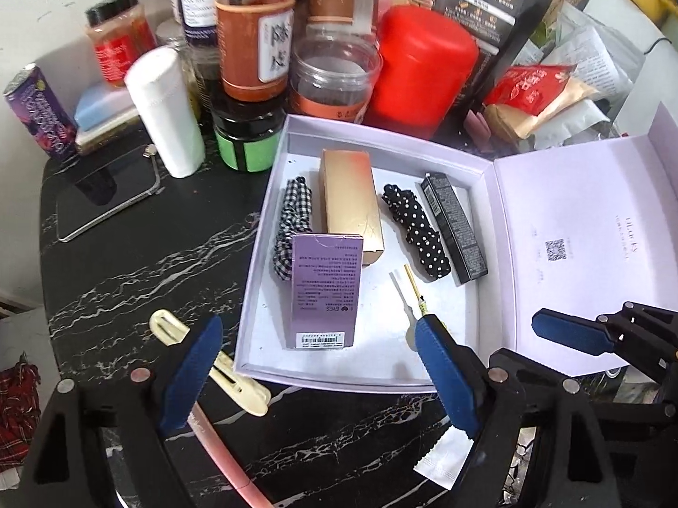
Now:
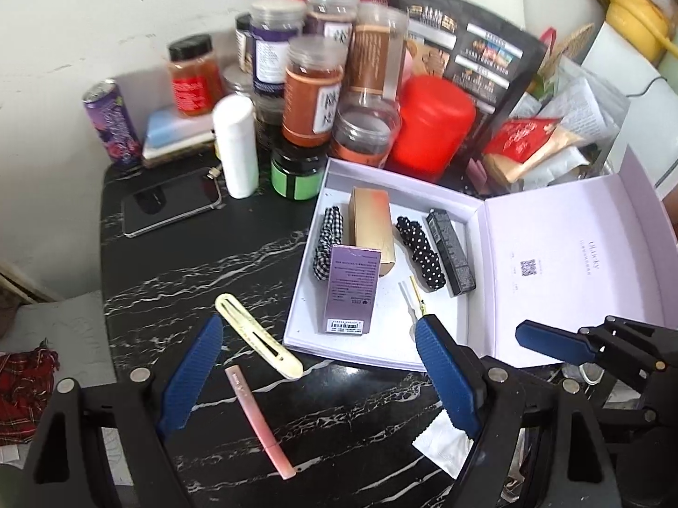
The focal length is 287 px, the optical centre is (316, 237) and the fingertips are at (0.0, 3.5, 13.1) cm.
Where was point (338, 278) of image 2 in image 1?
[304, 280]
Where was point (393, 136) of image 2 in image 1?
[372, 80]
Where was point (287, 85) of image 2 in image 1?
[219, 22]
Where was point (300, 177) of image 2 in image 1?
[251, 142]
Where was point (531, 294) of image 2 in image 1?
[562, 285]
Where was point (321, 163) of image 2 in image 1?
[277, 120]
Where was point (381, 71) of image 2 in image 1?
out of view
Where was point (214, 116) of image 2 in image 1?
[129, 78]
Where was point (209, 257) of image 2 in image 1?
[148, 259]
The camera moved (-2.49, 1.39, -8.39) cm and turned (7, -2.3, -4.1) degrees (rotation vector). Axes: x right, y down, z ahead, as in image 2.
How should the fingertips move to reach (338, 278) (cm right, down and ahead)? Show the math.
In image 1: (304, 280)
Lens distortion: small
Without the rotation = (304, 280) rotated by (-7, 2.3, 4.1) degrees = (311, 316)
Shift in y = 316 - 278 = 38 px
Pixels from centre = 316 - 237 = 79 px
Depth = (focal length * move down - pixels from centre * move ahead) / shift = (287 * 1.39 - 79 * (-8.39)) / 38 = (398.93 - (-662.81)) / 38 = 1061.74 / 38 = 27.9 cm
Right of the camera = (x - centre x) * depth / focal length = (338 - 316) * 27.9 / 287 = 2.1 cm
Down from the camera = (y - centre y) * depth / focal length = (278 - 237) * 27.9 / 287 = 4.0 cm
Offset = (right, down, depth) - fingertips = (2.1, 4.0, 27.9) - (0.0, 3.5, 13.1) = (2.1, 0.5, 14.8) cm
Would the fingertips close on that exact spot? no
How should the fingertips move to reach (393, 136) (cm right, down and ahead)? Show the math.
In image 1: (372, 80)
Lens distortion: too large to triangulate
Estimated depth ≈ 31.8 cm
Right of the camera ≈ 9.2 cm
Down from the camera ≈ -12.0 cm
Offset = (right, down, depth) - fingertips = (9.2, -12.0, 31.8) - (0.0, 3.5, 13.1) = (9.2, -15.5, 18.7) cm
Would the fingertips close on that exact spot? no
